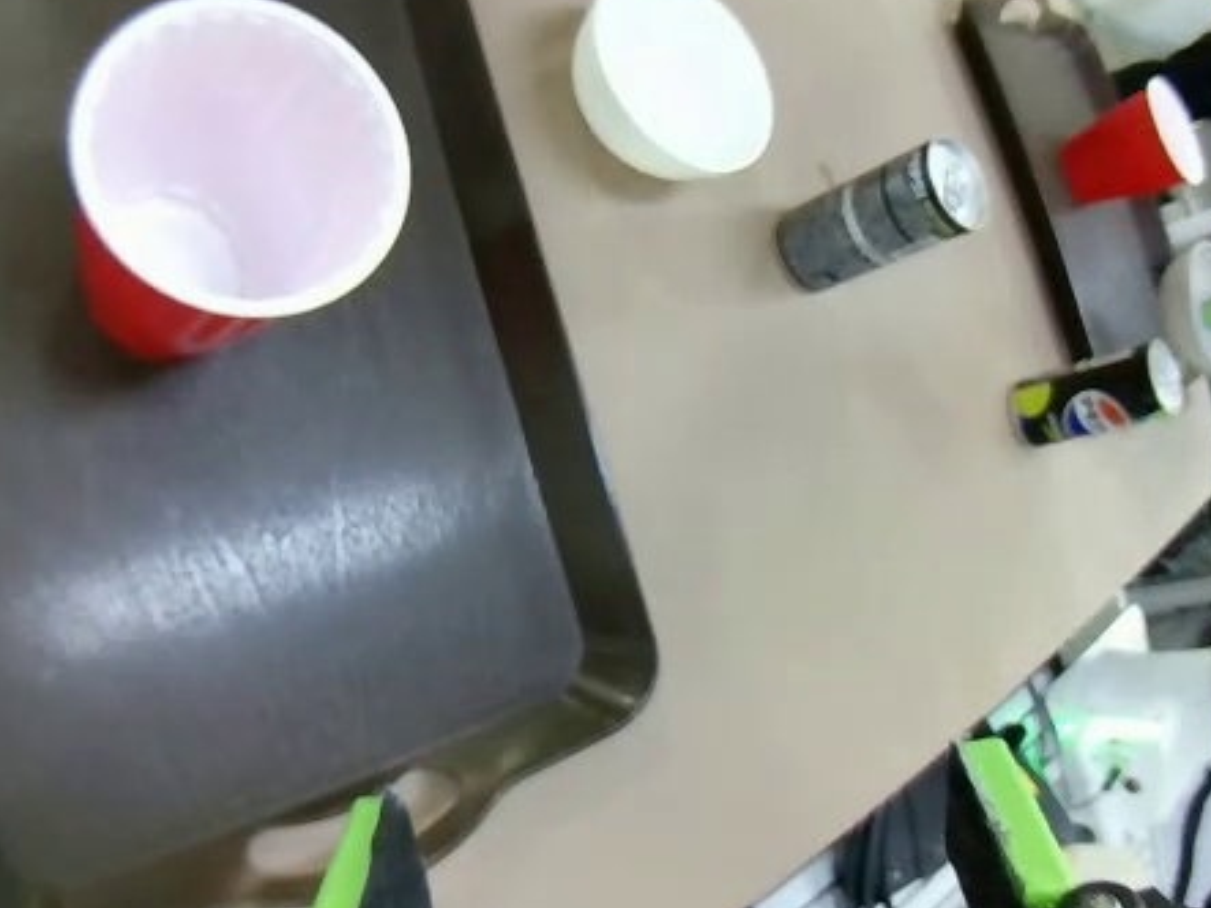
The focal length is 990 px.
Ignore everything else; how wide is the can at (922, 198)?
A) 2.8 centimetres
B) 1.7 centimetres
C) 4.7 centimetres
C) 4.7 centimetres
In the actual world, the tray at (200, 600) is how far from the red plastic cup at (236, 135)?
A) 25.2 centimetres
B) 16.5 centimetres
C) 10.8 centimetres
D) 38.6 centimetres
B) 16.5 centimetres
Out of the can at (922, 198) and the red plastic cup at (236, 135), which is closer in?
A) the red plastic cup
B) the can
A) the red plastic cup
